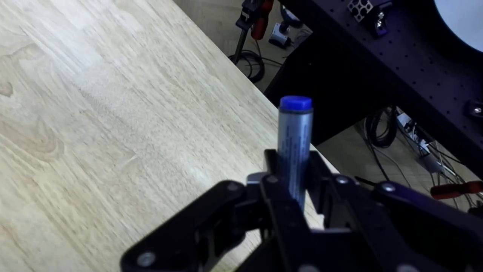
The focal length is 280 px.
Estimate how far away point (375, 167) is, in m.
1.26
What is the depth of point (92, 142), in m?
0.33
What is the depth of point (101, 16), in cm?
38.6
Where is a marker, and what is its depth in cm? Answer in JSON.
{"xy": [296, 110], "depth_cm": 14.8}
